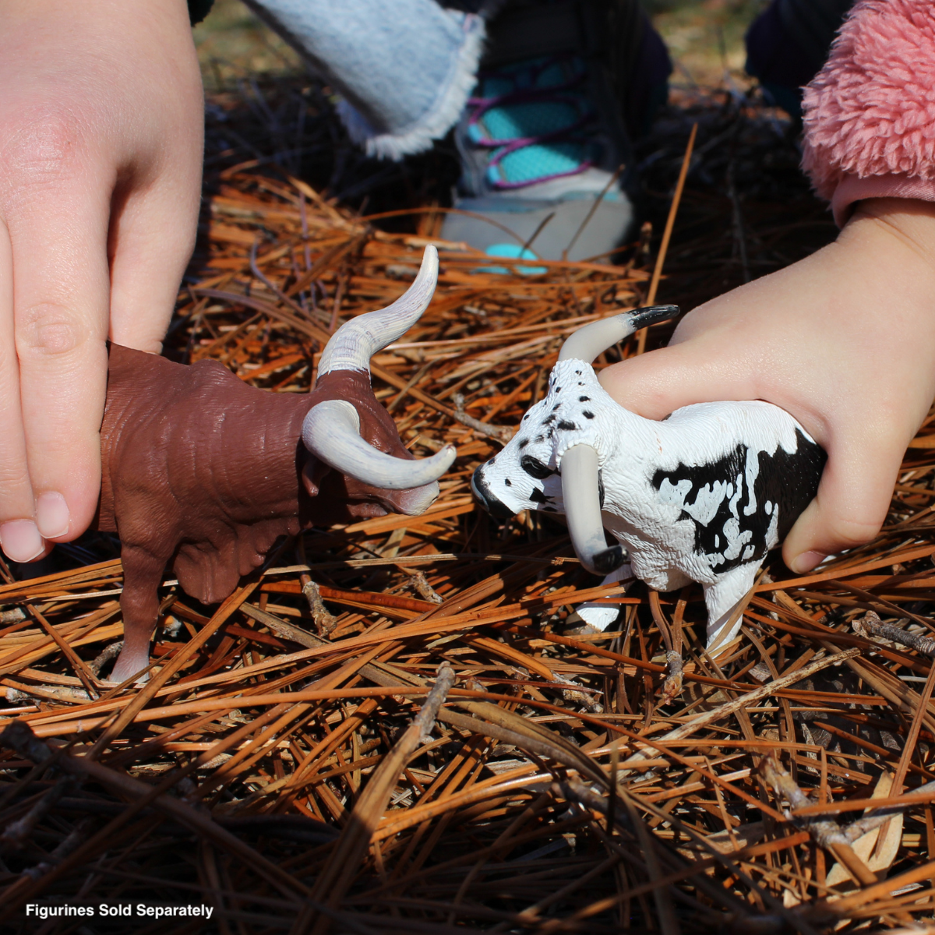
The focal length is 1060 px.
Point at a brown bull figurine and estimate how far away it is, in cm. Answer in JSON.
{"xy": [246, 463], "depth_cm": 25.5}
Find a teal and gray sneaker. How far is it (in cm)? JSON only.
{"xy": [538, 165], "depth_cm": 44.2}
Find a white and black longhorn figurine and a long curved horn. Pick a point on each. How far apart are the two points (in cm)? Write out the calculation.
White and black longhorn figurine: at (654, 480), depth ≈ 24.1 cm
Long curved horn: at (360, 455), depth ≈ 22.4 cm
Offset across the image ≈ 6.6 cm
Depth offset = 24.1 - 22.4 = 1.7 cm
Straight-line distance = sqrt(offset across the image^2 + depth offset^2) = sqrt(6.6^2 + 1.7^2) = 6.8 cm
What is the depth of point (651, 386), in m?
0.27
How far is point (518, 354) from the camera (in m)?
0.35
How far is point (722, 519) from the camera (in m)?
0.25
